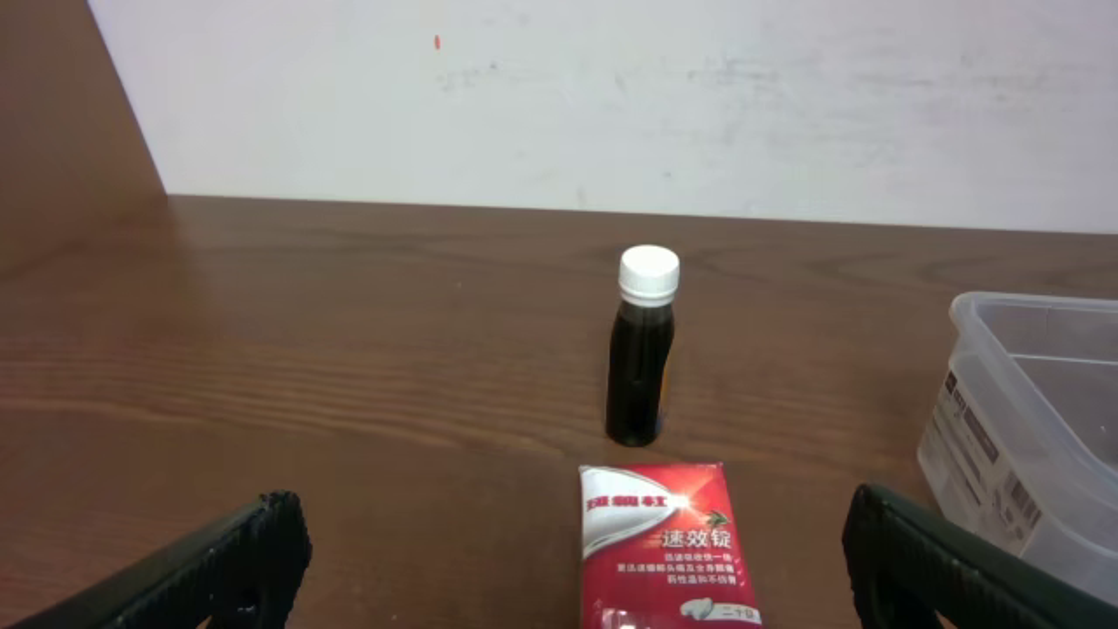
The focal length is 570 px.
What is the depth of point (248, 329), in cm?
43.7
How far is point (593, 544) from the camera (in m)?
0.238
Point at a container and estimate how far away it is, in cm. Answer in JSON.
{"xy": [1019, 446], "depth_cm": 22.8}
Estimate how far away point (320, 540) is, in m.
0.281
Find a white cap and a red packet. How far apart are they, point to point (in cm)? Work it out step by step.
White cap: pixel (650, 262), depth ≈ 28.1 cm
Red packet: pixel (666, 573), depth ≈ 22.4 cm
Difference across the image ≈ 12.9 cm
Depth difference = 28.1 − 22.4 = 5.7 cm
Straight-line distance = √(difference across the image² + depth difference²) = √(12.9² + 5.7²) = 14.1 cm
